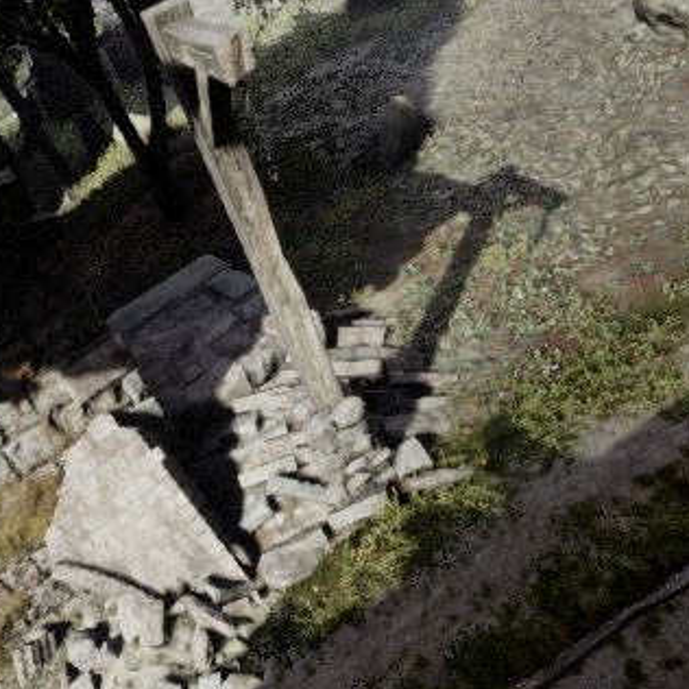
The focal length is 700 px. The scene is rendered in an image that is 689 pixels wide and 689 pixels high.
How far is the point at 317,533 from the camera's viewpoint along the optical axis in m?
7.01

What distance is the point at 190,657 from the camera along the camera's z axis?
629 cm

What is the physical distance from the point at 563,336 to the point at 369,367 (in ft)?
7.21

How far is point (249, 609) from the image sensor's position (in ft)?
21.9

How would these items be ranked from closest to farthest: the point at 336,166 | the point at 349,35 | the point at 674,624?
the point at 674,624, the point at 336,166, the point at 349,35

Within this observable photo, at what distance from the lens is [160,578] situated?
7.04m

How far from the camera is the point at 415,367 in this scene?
878cm

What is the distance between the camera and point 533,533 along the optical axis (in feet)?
20.5

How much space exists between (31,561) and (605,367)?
6403 millimetres

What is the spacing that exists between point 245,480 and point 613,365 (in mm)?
4053

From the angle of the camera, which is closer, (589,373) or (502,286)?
(589,373)

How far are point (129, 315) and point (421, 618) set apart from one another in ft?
22.2

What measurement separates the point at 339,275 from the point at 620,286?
4255mm

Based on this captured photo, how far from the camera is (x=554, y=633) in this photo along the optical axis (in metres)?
5.47

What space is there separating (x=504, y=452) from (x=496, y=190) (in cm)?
532

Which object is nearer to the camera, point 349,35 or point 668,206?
point 668,206

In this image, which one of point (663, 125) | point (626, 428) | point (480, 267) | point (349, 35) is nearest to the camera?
point (626, 428)

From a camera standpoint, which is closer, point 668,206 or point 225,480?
point 225,480

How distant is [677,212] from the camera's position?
916 centimetres

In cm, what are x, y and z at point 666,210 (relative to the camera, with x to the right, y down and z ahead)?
(384, -151, 927)

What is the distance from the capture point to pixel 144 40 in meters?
14.9

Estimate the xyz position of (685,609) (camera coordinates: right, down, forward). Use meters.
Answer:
(2.57, 2.03, 5.27)

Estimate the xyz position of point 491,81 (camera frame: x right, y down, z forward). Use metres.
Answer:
(2.68, -4.77, 14.55)
